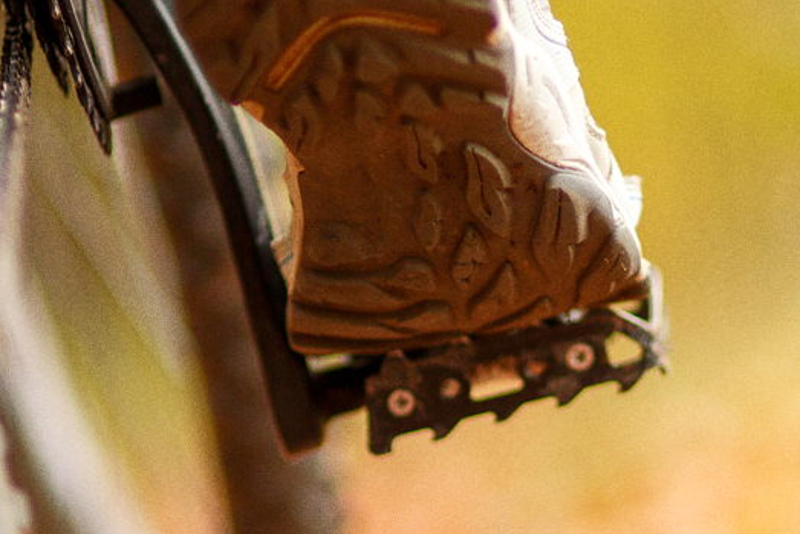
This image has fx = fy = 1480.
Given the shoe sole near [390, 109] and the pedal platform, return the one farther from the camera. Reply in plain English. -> The pedal platform, I'd say.
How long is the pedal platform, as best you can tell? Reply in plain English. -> My estimate is 11 centimeters.
